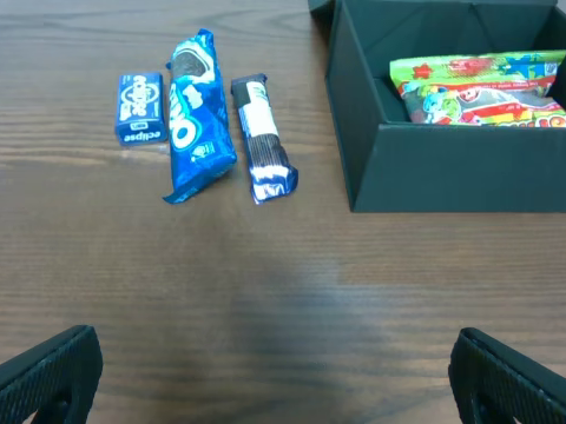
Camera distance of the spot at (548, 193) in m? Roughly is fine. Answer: 0.27
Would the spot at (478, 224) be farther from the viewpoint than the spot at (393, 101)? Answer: Nope.
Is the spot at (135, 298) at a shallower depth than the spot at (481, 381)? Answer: Nope.
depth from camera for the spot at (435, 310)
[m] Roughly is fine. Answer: 0.24
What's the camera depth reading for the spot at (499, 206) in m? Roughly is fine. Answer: 0.28
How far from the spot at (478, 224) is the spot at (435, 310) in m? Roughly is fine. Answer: 0.08
